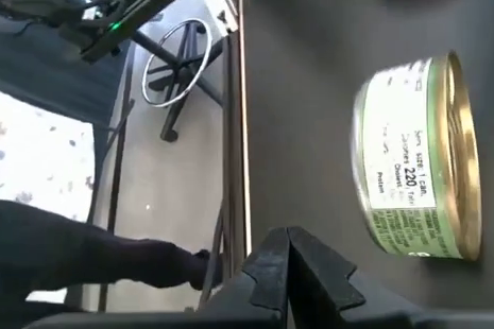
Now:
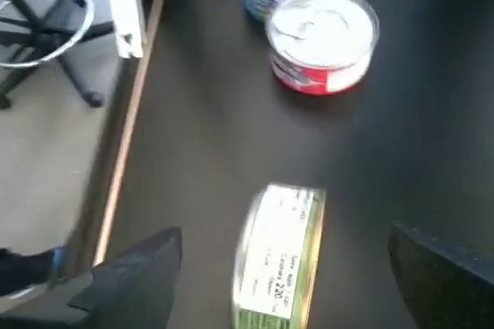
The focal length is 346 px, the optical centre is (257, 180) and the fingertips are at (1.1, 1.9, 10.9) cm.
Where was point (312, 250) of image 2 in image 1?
[442, 119]
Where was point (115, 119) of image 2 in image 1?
[231, 101]
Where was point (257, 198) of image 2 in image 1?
[362, 91]
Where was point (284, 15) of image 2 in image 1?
out of view
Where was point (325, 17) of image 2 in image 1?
out of view
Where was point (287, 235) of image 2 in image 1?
[405, 108]
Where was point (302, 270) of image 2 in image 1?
[433, 144]
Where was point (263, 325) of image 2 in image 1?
[406, 224]
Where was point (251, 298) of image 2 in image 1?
[381, 197]
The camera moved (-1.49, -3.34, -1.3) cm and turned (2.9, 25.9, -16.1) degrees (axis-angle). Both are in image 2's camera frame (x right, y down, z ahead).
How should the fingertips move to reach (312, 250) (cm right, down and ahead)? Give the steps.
In image 1: (442, 119)
Lens distortion: small
Corrected for the turn = (442, 119) rotated by (-2.9, -25.9, 16.1) degrees = (278, 170)
Disparity in y = 170 - 250 = -80 px
Pixels from centre = 170 - 180 = -10 px
Depth = (focal length · move down - pixels from centre · move ahead) / disparity = (346 · (-3.34) - (-10) · (-1.3)) / (-80) = (-1155.64 - 13) / (-80) = -1168.64 / (-80) = 14.6 cm
Right of the camera = (x - centre x) · depth / focal length = (312 - 257) · 14.6 / 346 = 2.3 cm
Down from the camera = (y - centre y) · depth / focal length = (250 - 180) · 14.6 / 346 = 3.0 cm
Offset = (right, down, depth) - fingertips = (2.3, 3.0, 14.6) - (1.1, 1.9, 10.9) = (1.2, 1.1, 3.7) cm
Between the fingers? no
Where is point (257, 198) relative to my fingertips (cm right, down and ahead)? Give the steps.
In image 1: (362, 91)
Lens distortion: small
Corrected for the turn = (362, 91) rotated by (-2.9, -25.9, 16.1) degrees = (221, 122)
Disparity in y = 122 - 198 = -76 px
Pixels from centre = 122 - 180 = -58 px
Depth = (focal length · move down - pixels from centre · move ahead) / disparity = (346 · (-3.34) - (-58) · (-1.3)) / (-76) = (-1155.64 - 75.4) / (-76) = -1231.04 / (-76) = 16.2 cm
Right of the camera = (x - centre x) · depth / focal length = (257 - 257) · 16.2 / 346 = 0.0 cm
Down from the camera = (y - centre y) · depth / focal length = (198 - 180) · 16.2 / 346 = 0.8 cm
Offset = (right, down, depth) - fingertips = (0.0, 0.8, 16.2) - (1.1, 1.9, 10.9) = (-1.1, -1.1, 5.3) cm
Between the fingers? no
